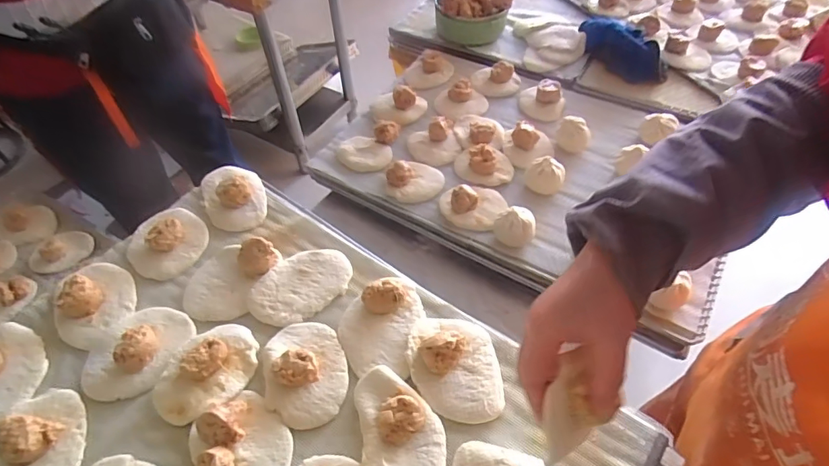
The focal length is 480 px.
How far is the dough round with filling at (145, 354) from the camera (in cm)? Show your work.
Edges: (171, 308), (95, 401)
Physical size ≈ 12.0 cm
Apparent size = √((171 − 95)² + (401 − 308)²) = 120 px
Depth = focal length × physical size ÷ apparent size = 480 × 12.0 ÷ 120 = 48.0 cm
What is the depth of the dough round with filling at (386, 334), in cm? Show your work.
Edges: (402, 277), (403, 378)
Physical size ≈ 10.2 cm
Apparent size = √((403 − 402)² + (378 − 277)²) = 101 px
Depth = focal length × physical size ÷ apparent size = 480 × 10.2 ÷ 101 = 48.5 cm
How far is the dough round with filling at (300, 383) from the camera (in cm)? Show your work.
Edges: (305, 322), (305, 430)
Physical size ≈ 10.3 cm
Apparent size = 430 − 322 = 108 px
Depth = focal length × physical size ÷ apparent size = 480 × 10.3 ÷ 108 = 45.8 cm
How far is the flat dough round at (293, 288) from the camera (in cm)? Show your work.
Edges: (257, 319), (343, 253)
Physical size ≈ 12.0 cm
Apparent size = √((343 − 257)² + (319 − 253)²) = 108 px
Depth = focal length × physical size ÷ apparent size = 480 × 12.0 ÷ 108 = 53.3 cm
